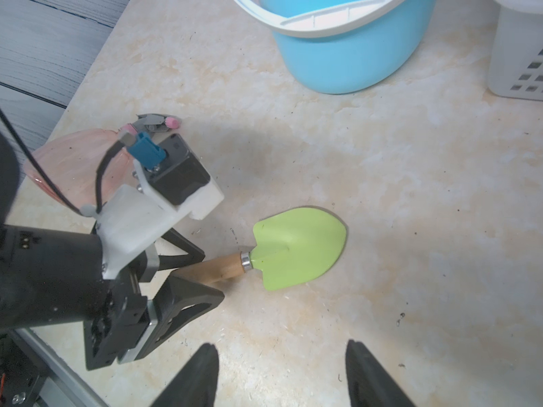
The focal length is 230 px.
Of point (15, 300) and point (281, 385), the lower depth value goes to point (15, 300).
Of point (206, 88) and point (503, 198), the lower depth value goes to point (503, 198).
Of point (313, 98) and point (55, 236), the lower depth value goes to point (55, 236).
